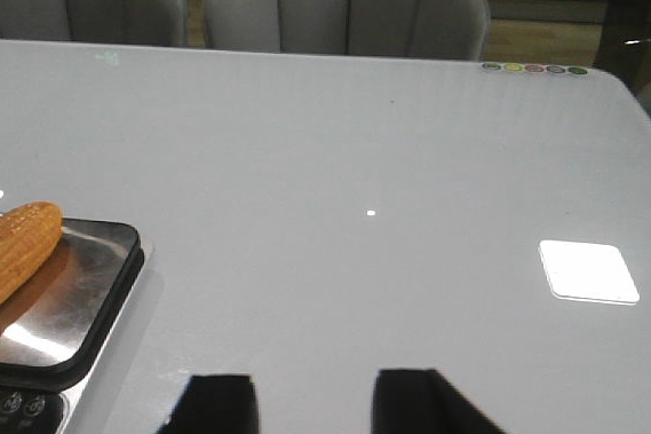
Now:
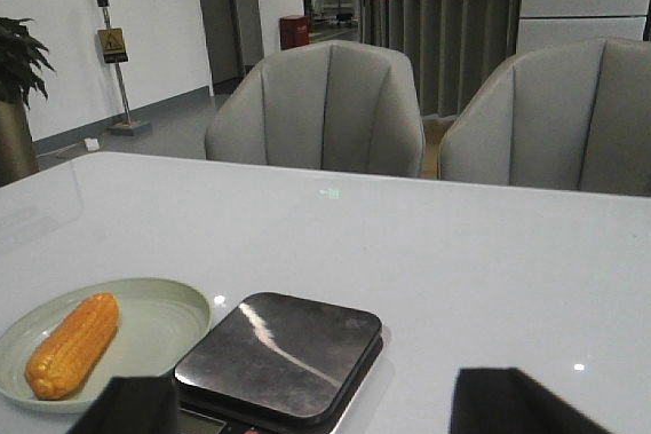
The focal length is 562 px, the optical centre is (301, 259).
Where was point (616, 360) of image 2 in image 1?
[373, 234]
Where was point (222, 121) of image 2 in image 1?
out of view
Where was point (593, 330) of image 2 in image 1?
[354, 206]
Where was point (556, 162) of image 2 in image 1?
[323, 21]
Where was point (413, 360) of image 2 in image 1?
[182, 266]
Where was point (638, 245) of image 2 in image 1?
[394, 111]
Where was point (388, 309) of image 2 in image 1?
[153, 211]
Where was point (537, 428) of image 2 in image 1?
on the gripper
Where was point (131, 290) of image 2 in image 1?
out of view
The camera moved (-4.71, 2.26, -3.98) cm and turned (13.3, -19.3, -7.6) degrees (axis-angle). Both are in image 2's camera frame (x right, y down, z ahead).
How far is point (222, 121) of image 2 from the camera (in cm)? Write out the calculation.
Same point in image 1: out of view, so can't triangulate
Depth ≈ 125.7 cm
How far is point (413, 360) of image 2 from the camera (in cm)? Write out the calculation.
Same point in image 1: (182, 266)
Lens distortion: small
Corrected for the turn = (182, 266) rotated by (-13.3, 19.3, 7.6) degrees = (364, 396)
Parallax in x = 364 − 413 = -49 px
Pixels from centre = 364 − 301 = 63 px
Depth = (focal length × move right − pixels from centre × move ahead) ÷ parallax = (562 × (-4.71) − 63 × (-3.98)) ÷ (-49) = (-2647.02 − (-250.74)) ÷ (-49) = -2396.28 ÷ (-49) = 48.9 cm
